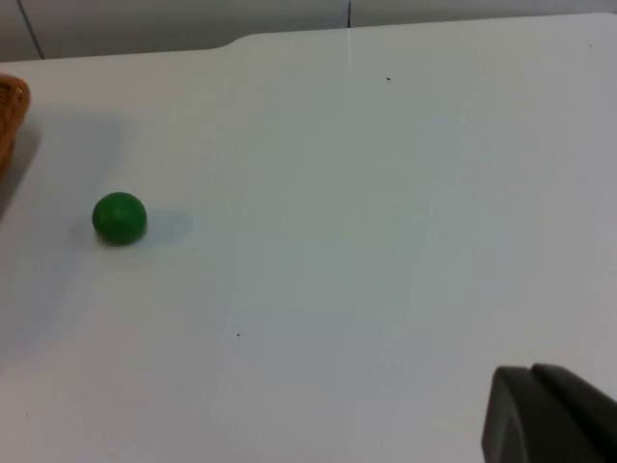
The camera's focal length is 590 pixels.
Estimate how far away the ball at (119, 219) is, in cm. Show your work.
Actual size ≈ 4.6 cm
Endpoints: (119, 192), (119, 245)
Size in the image = 245 - 192 = 53 px
Depth = focal length · actual size / size in the image = 590 · 4.6 / 53 = 51.2 cm
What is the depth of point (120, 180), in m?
0.569
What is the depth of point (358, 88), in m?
0.664
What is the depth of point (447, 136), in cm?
60.5
